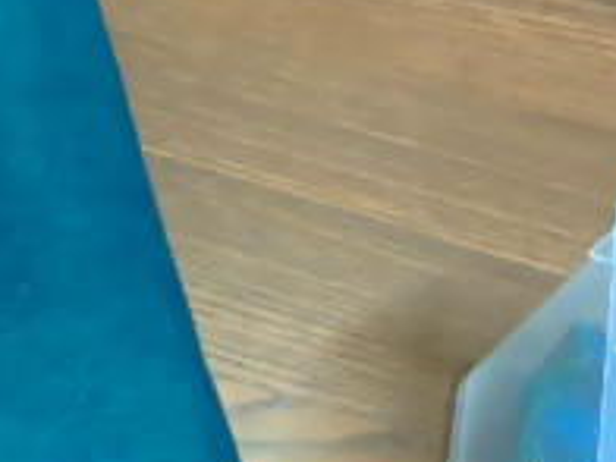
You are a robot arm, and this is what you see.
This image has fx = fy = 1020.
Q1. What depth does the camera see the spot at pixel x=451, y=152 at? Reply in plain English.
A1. Looks like 19.4 in.

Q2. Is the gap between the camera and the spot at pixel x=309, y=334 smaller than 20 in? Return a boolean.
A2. true

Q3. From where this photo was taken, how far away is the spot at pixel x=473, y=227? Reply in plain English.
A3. The spot at pixel x=473, y=227 sits about 18.8 in away.

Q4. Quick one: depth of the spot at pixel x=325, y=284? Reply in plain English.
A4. I'd estimate 17.2 in.

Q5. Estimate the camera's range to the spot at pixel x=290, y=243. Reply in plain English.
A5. Roughly 17.3 in from the viewpoint.

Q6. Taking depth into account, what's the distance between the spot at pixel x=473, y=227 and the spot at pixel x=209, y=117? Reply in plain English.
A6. About 4.9 in apart.

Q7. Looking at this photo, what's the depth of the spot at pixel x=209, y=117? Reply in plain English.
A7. It's about 17.9 in away.

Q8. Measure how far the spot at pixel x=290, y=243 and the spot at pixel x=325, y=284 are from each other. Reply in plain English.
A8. ~0.9 in

